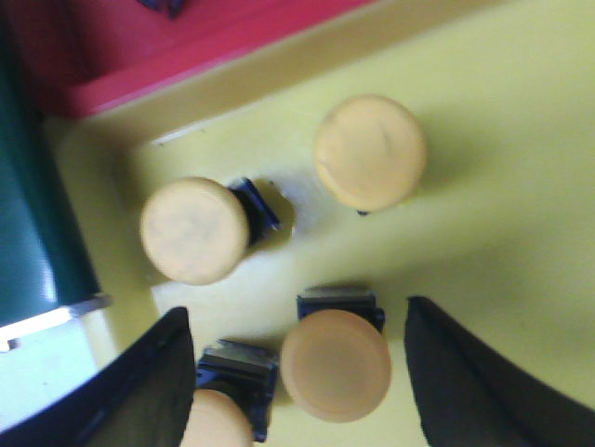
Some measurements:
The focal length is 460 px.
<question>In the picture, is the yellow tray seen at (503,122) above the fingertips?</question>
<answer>Yes.</answer>
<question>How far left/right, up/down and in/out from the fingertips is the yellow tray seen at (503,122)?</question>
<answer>96mm right, then 34mm up, then 125mm forward.</answer>
